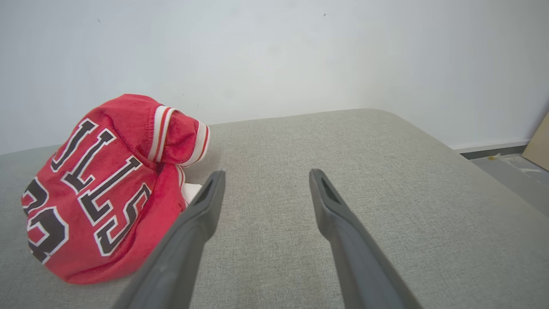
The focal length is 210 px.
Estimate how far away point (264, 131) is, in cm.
41.6
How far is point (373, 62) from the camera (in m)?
0.610
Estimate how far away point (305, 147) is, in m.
0.350
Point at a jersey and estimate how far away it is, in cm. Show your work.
Pixel: (107, 188)
Edges: (49, 270), (174, 108)
Apparent size = sqrt((174 - 49)**2 + (270 - 108)**2) = 205 px
Actual size ~ 19.6 cm
Depth = focal length * actual size / apparent size = 210 * 19.6 / 205 = 20.1 cm
